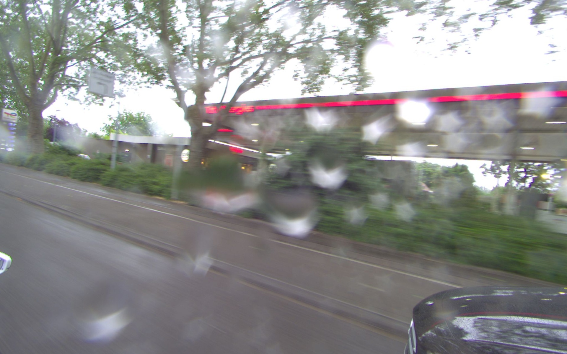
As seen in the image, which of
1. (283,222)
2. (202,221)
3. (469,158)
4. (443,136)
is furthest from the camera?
(469,158)

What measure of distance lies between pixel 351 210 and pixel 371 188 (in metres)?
1.10

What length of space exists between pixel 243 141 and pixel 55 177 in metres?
18.2

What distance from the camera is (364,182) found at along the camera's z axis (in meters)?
8.90

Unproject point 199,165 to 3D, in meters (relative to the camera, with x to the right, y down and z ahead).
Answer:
(-4.92, -1.07, 16.90)

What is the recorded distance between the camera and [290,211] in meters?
9.13

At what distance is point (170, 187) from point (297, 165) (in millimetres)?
6353

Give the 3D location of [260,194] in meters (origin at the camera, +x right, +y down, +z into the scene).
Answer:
(-0.91, 0.32, 10.61)

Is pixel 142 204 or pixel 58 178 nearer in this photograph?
pixel 142 204

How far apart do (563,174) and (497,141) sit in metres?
27.6

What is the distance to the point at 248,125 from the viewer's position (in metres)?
21.7

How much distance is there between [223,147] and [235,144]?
297cm

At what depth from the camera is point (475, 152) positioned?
2284 cm

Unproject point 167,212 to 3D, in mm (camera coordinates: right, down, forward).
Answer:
(-3601, 812, 8926)

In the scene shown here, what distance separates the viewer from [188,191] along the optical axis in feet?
36.2

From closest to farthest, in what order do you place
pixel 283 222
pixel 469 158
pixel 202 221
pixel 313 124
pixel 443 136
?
pixel 202 221
pixel 283 222
pixel 313 124
pixel 443 136
pixel 469 158

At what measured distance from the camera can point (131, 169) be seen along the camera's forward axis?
48.0ft

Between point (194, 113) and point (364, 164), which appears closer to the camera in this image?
point (364, 164)

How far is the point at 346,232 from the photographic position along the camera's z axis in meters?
7.87

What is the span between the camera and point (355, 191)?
9.23 meters

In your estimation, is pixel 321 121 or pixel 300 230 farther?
pixel 321 121

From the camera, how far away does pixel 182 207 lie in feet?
33.6

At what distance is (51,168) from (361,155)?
18.5m
